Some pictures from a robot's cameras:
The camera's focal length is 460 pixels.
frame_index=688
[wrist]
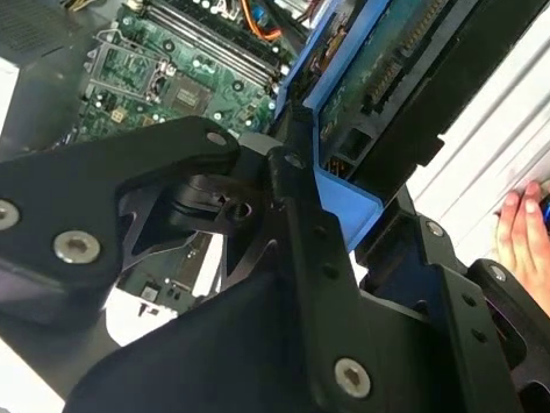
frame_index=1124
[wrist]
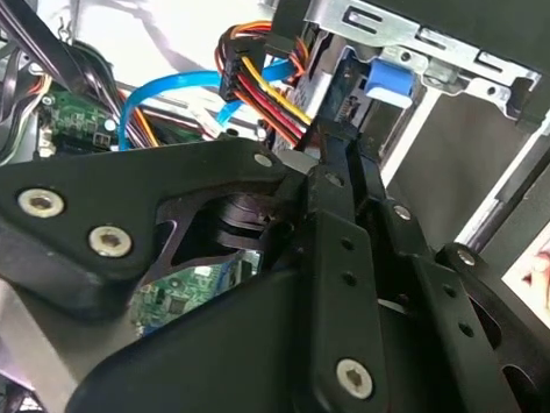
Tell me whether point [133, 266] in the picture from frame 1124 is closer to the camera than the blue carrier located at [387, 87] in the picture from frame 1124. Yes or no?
Yes.

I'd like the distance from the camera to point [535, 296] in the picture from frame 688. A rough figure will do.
0.51 m.

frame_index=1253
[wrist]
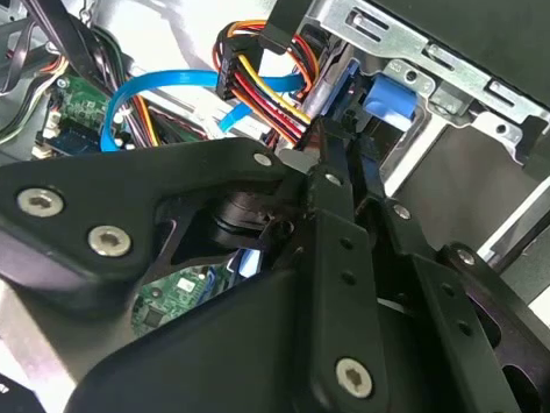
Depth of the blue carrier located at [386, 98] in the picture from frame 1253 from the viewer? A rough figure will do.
0.15 m.

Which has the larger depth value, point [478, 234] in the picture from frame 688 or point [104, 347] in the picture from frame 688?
Point [478, 234] in the picture from frame 688.

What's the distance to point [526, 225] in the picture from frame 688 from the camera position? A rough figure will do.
0.49 m.

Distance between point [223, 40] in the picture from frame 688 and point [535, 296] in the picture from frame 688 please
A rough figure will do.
0.44 m.

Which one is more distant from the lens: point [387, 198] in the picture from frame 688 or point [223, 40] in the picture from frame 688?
Point [223, 40] in the picture from frame 688.

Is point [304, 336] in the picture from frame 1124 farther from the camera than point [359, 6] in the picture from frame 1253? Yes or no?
No.

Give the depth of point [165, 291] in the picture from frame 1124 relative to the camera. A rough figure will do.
0.44 m.

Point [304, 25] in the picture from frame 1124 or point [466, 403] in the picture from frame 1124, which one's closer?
Point [466, 403] in the picture from frame 1124.

